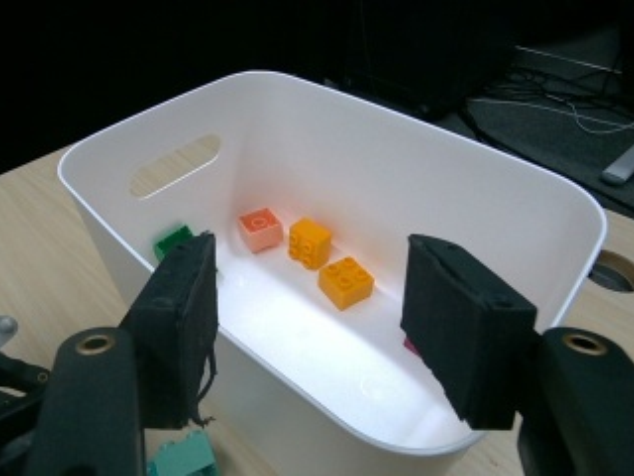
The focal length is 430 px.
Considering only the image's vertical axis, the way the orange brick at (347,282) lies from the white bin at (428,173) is down.
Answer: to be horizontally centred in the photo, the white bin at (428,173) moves left.
